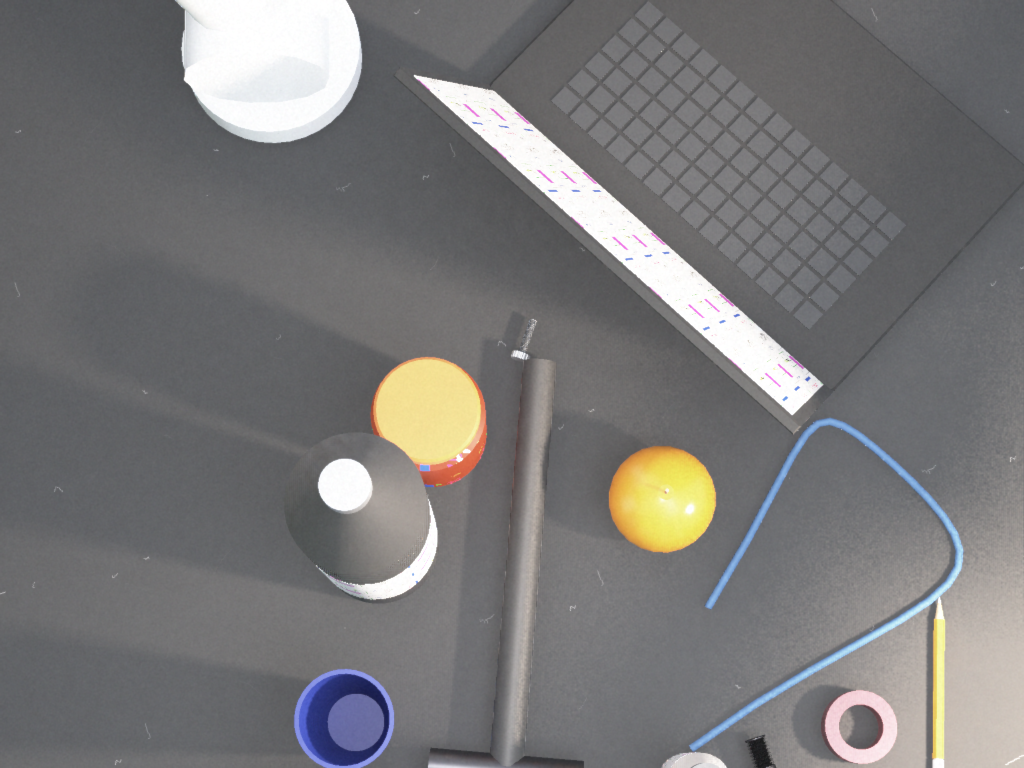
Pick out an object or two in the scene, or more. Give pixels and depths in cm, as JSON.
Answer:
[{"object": "laptop", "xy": [741, 174], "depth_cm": 144.4}]

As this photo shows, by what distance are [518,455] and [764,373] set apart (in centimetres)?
21.6

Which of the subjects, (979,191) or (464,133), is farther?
(979,191)

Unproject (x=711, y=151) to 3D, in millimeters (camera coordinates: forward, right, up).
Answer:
(1446, 152, 177)

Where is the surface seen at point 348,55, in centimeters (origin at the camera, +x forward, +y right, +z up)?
(143.7, -12.4, 24.9)

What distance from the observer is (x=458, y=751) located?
4.443 ft

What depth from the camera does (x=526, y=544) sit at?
54.15 inches

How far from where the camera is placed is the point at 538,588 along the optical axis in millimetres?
1395

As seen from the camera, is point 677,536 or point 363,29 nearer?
point 677,536

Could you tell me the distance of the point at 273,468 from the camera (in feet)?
4.630

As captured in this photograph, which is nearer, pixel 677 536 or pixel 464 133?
pixel 464 133

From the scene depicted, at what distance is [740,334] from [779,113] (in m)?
0.219

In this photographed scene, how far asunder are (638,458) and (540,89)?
304 millimetres

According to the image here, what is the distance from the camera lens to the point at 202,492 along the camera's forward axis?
4.618 ft

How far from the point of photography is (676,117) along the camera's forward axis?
145.2cm

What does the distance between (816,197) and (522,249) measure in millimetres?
226

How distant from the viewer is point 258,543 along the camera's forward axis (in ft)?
4.594

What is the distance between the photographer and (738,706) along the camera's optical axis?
4.524 ft
